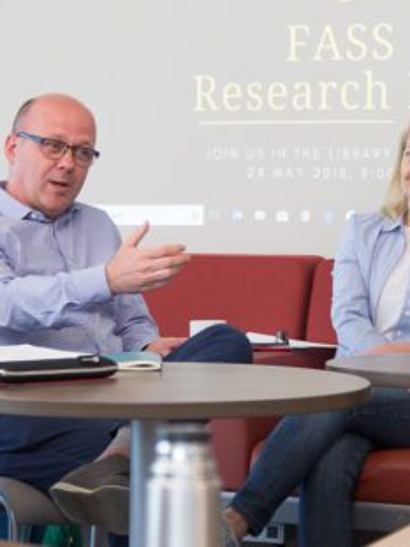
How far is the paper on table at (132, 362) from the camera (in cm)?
316.1
